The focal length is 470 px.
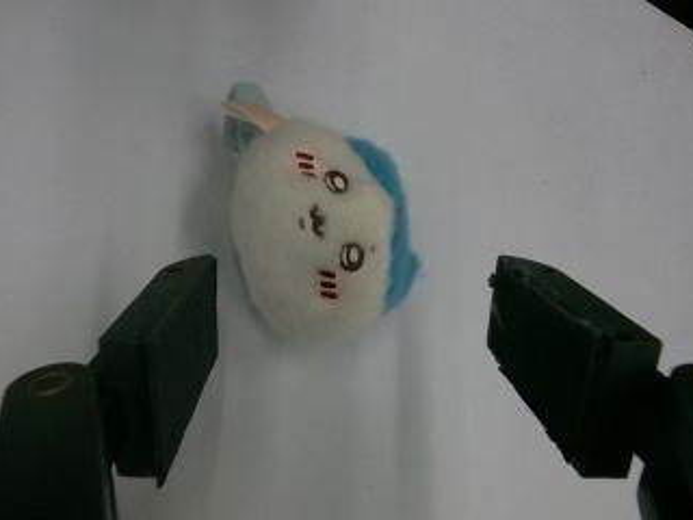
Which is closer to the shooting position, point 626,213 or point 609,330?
point 609,330

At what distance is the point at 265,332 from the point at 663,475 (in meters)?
0.104

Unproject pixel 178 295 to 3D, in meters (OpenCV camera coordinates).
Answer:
(-0.028, 0.006, 0.077)

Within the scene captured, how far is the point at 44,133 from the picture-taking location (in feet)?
0.397

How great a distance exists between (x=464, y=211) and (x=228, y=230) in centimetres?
10.0

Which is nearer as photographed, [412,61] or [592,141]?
[412,61]

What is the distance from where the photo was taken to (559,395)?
7.9 centimetres

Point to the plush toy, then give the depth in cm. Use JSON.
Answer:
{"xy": [323, 232], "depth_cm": 12.0}

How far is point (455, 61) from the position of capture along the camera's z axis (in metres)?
0.210

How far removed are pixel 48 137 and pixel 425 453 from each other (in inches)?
6.06

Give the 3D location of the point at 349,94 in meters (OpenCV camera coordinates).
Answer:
(0.001, -0.062, 0.177)

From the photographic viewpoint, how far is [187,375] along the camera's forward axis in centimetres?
7.9

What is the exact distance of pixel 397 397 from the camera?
164 millimetres

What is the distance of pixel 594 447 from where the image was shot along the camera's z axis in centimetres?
7.3

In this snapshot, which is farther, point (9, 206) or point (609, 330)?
point (9, 206)

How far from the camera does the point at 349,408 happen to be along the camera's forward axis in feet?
0.504

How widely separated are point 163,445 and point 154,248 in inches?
2.96

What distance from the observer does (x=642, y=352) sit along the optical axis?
69 millimetres
